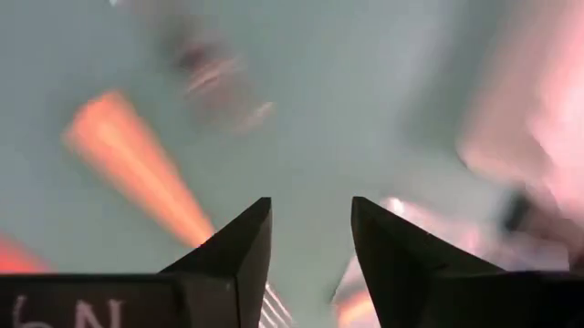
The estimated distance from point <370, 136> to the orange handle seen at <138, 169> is 17.3 centimetres.
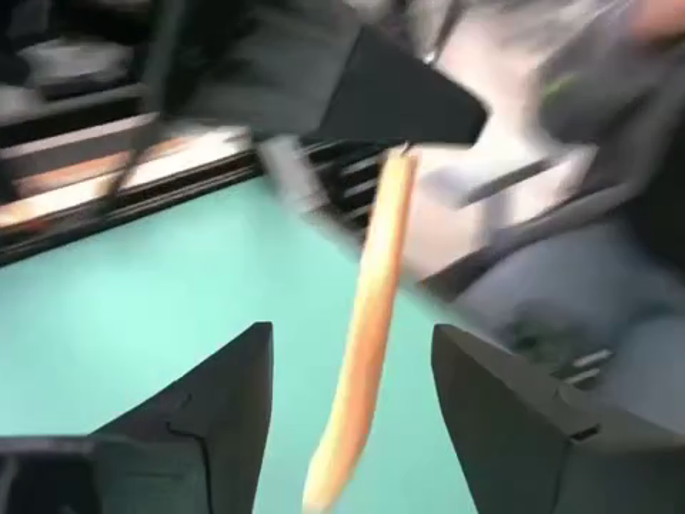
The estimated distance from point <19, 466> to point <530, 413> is 6.3 centimetres.
